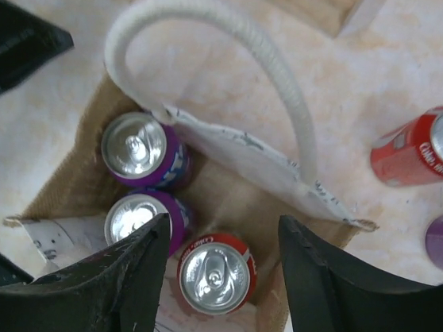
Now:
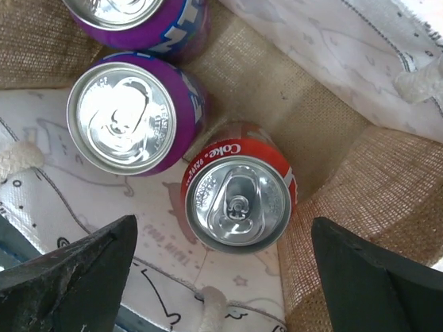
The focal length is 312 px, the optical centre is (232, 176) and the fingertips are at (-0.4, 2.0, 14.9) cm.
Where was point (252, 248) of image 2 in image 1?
[228, 309]
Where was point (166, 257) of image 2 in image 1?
[169, 321]
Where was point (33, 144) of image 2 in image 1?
[84, 245]
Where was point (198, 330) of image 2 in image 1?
out of view
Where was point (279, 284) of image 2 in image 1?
out of view
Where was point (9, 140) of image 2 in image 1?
[71, 244]
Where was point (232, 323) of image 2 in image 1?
out of view
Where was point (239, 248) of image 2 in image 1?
[218, 309]
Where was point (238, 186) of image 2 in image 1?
[213, 263]
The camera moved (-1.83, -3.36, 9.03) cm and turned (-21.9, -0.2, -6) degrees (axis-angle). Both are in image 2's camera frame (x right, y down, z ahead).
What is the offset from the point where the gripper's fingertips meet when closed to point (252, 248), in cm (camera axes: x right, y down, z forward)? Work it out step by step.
Same point in image 1: (228, 309)
Lens distortion: small
With the camera's turn undone = (228, 309) rotated by (21.9, 0.2, 6) degrees = (223, 182)
Shift in y = 182 − 248 = -66 px
Pixels from centre = 182 − 176 = 6 px
Depth = (focal length × move down − pixels from centre × move ahead) / shift = (312 × (-3.36) − 6 × 9.03) / (-66) = (-1048.32 − 54.18) / (-66) = -1102.5 / (-66) = 16.7 cm
Right of the camera = (x − centre x) × depth / focal length = (252 − 232) × 16.7 / 312 = 1.1 cm
Down from the camera = (y − centre y) × depth / focal length = (248 − 176) × 16.7 / 312 = 3.9 cm
Offset = (right, down, depth) − fingertips = (1.1, 3.9, 16.7) − (-0.4, 2.0, 14.9) = (1.5, 1.9, 1.8) cm
Is that point where the fingertips would close? no
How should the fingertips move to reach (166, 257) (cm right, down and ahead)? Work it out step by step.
Same point in image 1: (169, 321)
Lens distortion: small
With the camera's turn undone = (169, 321) rotated by (21.9, 0.2, 6) degrees = (168, 186)
Shift in y = 186 − 257 = -71 px
Pixels from centre = 186 − 176 = 10 px
Depth = (focal length × move down − pixels from centre × move ahead) / shift = (312 × (-3.36) − 10 × 9.03) / (-71) = (-1048.32 − 90.3) / (-71) = -1138.62 / (-71) = 16.0 cm
Right of the camera = (x − centre x) × depth / focal length = (166 − 232) × 16.0 / 312 = -3.4 cm
Down from the camera = (y − centre y) × depth / focal length = (257 − 176) × 16.0 / 312 = 4.2 cm
Offset = (right, down, depth) − fingertips = (-3.4, 4.2, 16.0) − (-0.4, 2.0, 14.9) = (-3.0, 2.2, 1.1) cm
Is that point where the fingertips would close? no
